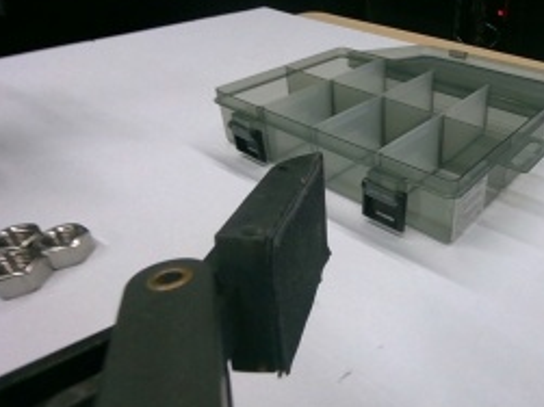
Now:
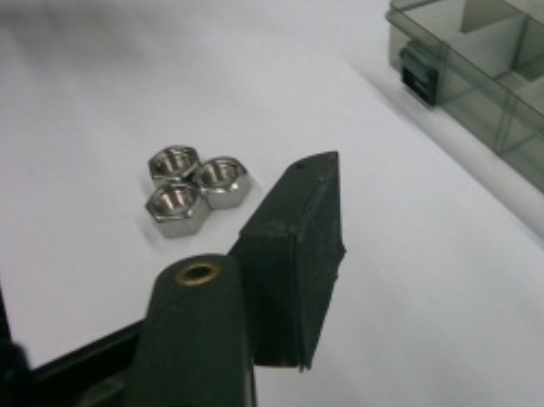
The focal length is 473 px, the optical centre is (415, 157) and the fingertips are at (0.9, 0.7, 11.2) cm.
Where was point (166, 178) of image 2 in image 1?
[5, 248]
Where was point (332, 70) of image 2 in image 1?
[176, 153]
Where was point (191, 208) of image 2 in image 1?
[31, 267]
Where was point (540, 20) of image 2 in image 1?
[342, 82]
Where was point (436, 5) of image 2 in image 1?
[261, 88]
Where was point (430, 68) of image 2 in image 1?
[252, 129]
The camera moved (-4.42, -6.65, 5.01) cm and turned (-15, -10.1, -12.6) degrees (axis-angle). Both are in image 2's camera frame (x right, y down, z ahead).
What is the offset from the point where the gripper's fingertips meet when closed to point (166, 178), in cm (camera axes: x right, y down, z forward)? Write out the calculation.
Match in image 1: (5, 248)
Lens distortion: small
Corrected for the turn = (5, 248) rotated by (15, 10.1, 12.6) degrees = (134, 48)
Shift in y = 48 − 178 = -130 px
Pixels from centre = 48 − 157 = -109 px
Depth = (focal length × move down − pixels from centre × move ahead) ÷ shift = (473 × (-6.65) − (-109) × 5.01) ÷ (-130) = (-3145.45 − (-546.09)) ÷ (-130) = -2599.36 ÷ (-130) = 20.0 cm
Right of the camera = (x − centre x) × depth ÷ focal length = (166 − 415) × 20.0 ÷ 473 = -10.5 cm
Down from the camera = (y − centre y) × depth ÷ focal length = (178 − 157) × 20.0 ÷ 473 = 0.9 cm
From the fingertips = (right, down, depth) − fingertips = (-10.5, 0.9, 20.0) − (0.9, 0.7, 11.2) = (-11.4, 0.2, 8.8) cm
Would closing now pinch that exact spot? no
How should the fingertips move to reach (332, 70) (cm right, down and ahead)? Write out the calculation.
Match in image 1: (176, 153)
Lens distortion: small
Corrected for the turn = (176, 153) rotated by (15, 10.1, 12.6) degrees = (284, -12)
Shift in y = -12 − 70 = -82 px
Pixels from centre = -12 − 157 = -169 px
Depth = (focal length × move down − pixels from centre × move ahead) ÷ shift = (473 × (-6.65) − (-169) × 5.01) ÷ (-82) = (-3145.45 − (-846.69)) ÷ (-82) = -2298.76 ÷ (-82) = 28.0 cm
Right of the camera = (x − centre x) × depth ÷ focal length = (332 − 415) × 28.0 ÷ 473 = -4.9 cm
Down from the camera = (y − centre y) × depth ÷ focal length = (70 − 157) × 28.0 ÷ 473 = -5.2 cm
From the fingertips = (right, down, depth) − fingertips = (-4.9, -5.2, 28.0) − (0.9, 0.7, 11.2) = (-5.8, -5.9, 16.8) cm
Would closing now pinch that exact spot? no
